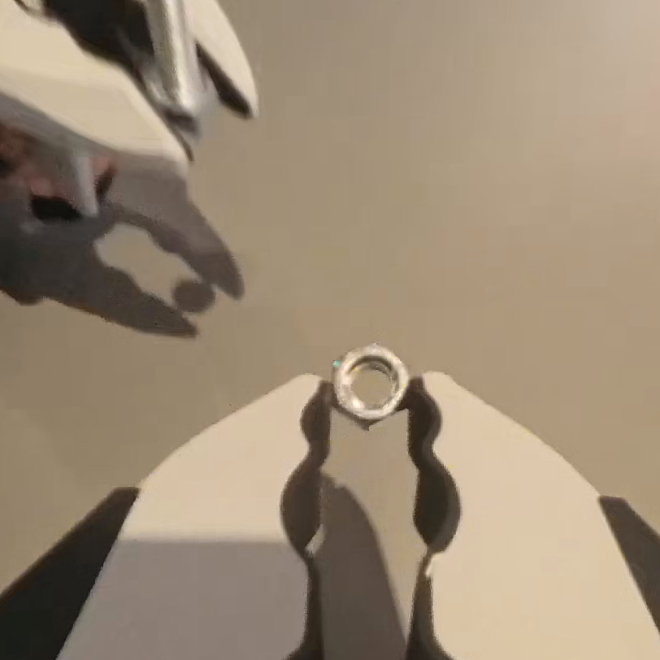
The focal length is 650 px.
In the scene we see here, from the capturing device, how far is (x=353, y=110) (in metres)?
0.358

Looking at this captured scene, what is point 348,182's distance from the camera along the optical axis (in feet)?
1.084

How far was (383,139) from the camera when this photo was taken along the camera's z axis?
13.63 inches

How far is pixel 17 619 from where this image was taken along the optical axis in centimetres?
7.2

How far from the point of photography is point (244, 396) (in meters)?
0.264

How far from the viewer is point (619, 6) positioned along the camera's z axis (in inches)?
15.89

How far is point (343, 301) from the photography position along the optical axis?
289 mm

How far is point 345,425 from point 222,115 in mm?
189

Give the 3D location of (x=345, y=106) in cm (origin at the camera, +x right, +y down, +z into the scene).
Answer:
(1.0, -11.0, 36.1)

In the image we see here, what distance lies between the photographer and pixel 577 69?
0.373 meters

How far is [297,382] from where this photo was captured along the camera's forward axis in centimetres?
12.3

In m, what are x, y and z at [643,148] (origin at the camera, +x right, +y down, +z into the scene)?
(0.158, -0.087, 0.337)

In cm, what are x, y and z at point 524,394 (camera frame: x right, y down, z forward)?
(7.9, 2.8, 25.9)
